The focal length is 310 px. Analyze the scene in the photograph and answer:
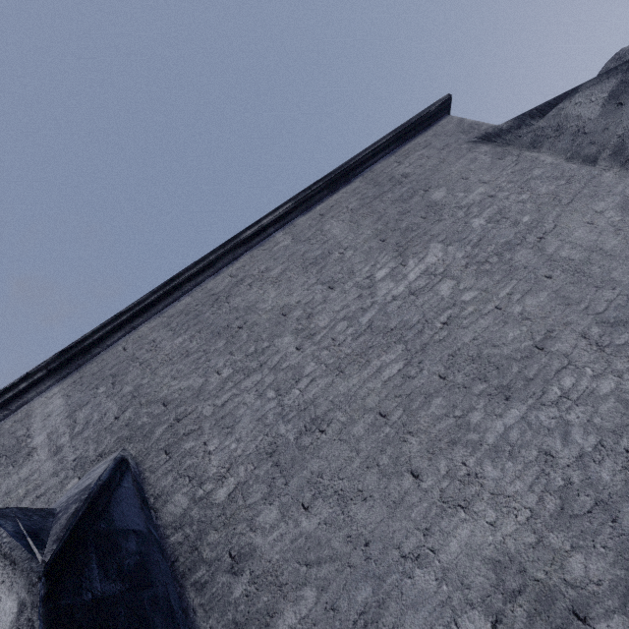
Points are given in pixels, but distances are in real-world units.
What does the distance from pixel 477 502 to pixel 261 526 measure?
165 centimetres

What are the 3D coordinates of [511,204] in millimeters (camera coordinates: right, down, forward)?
(2495, -1388, 3982)

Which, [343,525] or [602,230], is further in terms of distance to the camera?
[602,230]

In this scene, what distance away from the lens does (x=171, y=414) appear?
329 centimetres

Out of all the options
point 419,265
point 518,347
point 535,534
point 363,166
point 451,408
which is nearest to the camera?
point 535,534

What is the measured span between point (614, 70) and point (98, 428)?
7412 millimetres

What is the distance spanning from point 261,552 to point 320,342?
1.88 metres

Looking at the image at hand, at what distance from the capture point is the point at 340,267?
13.1 ft

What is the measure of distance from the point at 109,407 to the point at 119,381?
31 centimetres

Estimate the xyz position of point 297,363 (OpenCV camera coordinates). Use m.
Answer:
(-0.18, 0.51, 3.31)

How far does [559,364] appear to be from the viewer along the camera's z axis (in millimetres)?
2738

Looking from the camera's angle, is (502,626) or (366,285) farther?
(366,285)

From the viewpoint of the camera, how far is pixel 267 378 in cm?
328

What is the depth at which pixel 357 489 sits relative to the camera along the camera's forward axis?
8.25ft

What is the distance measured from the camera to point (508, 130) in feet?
15.4

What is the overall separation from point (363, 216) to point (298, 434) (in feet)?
10.1

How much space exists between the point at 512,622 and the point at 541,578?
12.6 inches

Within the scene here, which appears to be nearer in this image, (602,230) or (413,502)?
(413,502)

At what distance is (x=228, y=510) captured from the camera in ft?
8.63

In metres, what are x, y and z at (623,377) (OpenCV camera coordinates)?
(2.52, 0.52, 2.57)

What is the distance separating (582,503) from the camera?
2172 millimetres

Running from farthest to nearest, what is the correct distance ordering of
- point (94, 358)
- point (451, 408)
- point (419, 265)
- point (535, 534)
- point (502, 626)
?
point (94, 358) → point (419, 265) → point (451, 408) → point (535, 534) → point (502, 626)

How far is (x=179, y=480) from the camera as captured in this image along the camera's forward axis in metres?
2.87
